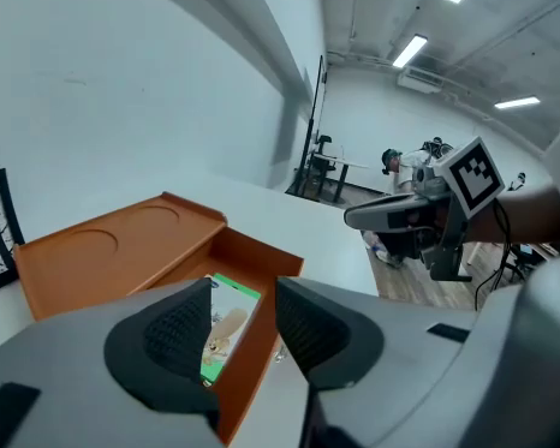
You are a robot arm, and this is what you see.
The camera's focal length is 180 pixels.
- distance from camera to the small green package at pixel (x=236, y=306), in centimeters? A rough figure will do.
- 23 cm.
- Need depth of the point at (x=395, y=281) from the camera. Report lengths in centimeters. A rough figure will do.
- 183 cm.
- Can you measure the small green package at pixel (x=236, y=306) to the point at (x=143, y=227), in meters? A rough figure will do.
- 0.16 m.
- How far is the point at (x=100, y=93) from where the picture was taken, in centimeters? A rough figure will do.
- 21 cm.
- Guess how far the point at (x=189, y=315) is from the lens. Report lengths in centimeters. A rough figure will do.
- 9 cm.
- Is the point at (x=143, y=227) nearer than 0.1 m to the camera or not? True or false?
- False.
